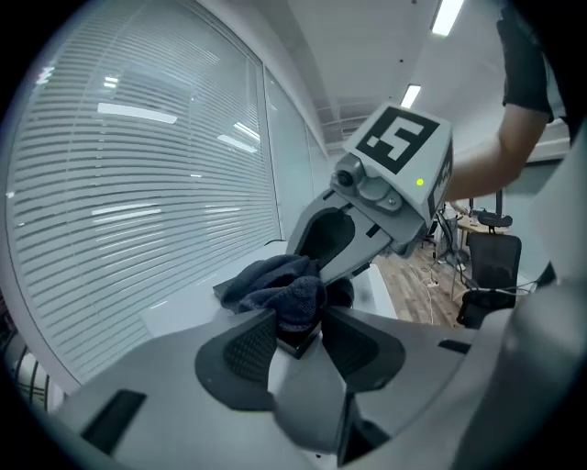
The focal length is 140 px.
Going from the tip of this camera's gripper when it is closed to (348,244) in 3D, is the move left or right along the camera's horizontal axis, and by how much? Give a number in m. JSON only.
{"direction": "right", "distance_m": 0.045}

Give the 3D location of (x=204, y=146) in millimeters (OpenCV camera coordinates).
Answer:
(-328, -322, 393)

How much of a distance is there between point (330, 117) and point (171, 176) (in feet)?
10.23

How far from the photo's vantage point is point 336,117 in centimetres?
222.4

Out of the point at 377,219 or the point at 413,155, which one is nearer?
the point at 413,155

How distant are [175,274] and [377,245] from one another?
1.590 ft

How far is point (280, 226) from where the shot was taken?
91.6 centimetres

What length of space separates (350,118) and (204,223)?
135.53 inches

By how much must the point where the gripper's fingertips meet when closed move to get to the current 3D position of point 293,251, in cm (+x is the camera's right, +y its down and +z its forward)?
(-1.0, -3.6, 4.5)

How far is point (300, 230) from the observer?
0.521ft

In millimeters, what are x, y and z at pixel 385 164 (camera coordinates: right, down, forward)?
(79, -62, 100)

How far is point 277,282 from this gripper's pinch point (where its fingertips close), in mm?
31

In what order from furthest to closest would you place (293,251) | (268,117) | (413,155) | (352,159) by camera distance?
(268,117)
(293,251)
(352,159)
(413,155)

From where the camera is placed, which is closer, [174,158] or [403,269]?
[174,158]

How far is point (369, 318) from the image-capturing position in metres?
0.06

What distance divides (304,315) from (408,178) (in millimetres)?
133

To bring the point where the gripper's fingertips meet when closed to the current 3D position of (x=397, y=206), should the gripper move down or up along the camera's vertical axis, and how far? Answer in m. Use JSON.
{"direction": "up", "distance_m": 0.081}

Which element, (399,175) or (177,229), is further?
(177,229)

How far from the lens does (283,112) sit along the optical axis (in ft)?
3.03

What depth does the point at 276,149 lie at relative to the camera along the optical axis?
843 millimetres

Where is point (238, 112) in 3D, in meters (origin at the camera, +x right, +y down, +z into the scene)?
(-0.277, -0.599, 0.509)

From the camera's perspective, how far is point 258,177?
2.261 feet

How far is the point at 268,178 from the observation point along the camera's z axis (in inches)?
30.58

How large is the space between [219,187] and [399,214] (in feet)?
1.83

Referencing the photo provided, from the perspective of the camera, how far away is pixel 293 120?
42.87 inches

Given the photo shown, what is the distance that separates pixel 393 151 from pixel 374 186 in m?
0.04

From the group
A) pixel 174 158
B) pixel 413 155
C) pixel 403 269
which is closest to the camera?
pixel 413 155
